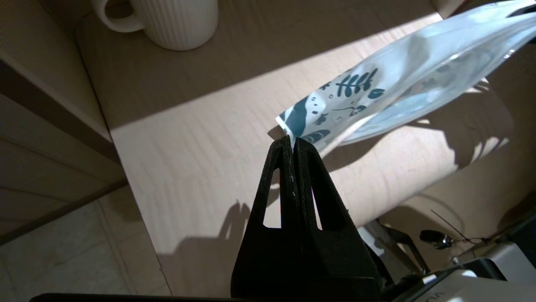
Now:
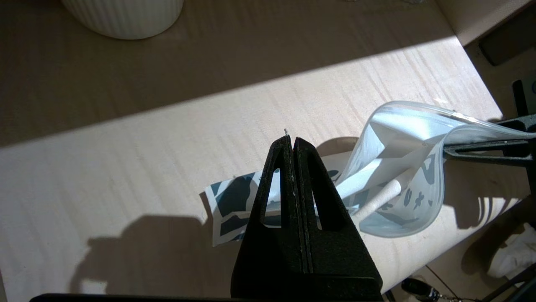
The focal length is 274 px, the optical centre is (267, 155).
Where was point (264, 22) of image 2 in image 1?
[276, 24]
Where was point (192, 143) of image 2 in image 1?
[233, 114]
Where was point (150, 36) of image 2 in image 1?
[199, 46]
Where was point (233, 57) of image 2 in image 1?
[255, 53]
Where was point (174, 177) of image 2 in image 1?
[224, 137]
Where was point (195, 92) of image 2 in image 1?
[232, 80]
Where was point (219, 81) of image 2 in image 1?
[247, 71]
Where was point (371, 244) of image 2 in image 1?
[366, 176]
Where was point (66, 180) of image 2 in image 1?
[160, 142]
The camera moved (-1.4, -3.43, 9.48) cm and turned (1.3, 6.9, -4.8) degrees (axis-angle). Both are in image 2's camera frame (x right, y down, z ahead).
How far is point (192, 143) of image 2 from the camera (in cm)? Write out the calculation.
In image 1: (233, 114)
Lens distortion: small
Without the rotation = (233, 114) rotated by (-1.3, -6.9, 4.8) degrees = (202, 115)
Parallax in y = 115 - 143 = -28 px
Pixels from centre = 115 - 155 = -40 px
Depth = (focal length * move down - pixels from centre * move ahead) / parallax = (274 * (-3.43) - (-40) * 9.48) / (-28) = (-939.82 - (-379.2)) / (-28) = -560.62 / (-28) = 20.0 cm
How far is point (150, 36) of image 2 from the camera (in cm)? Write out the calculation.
In image 1: (199, 46)
Lens distortion: small
Without the rotation = (199, 46) rotated by (-1.3, -6.9, 4.8) degrees = (173, 43)
Parallax in x = 173 - 150 = 23 px
Pixels from centre = 173 - 267 = -94 px
Depth = (focal length * move right - pixels from centre * move ahead) / parallax = (274 * (-1.4) - (-94) * 9.48) / 23 = (-383.6 - (-891.12)) / 23 = 507.52 / 23 = 22.1 cm
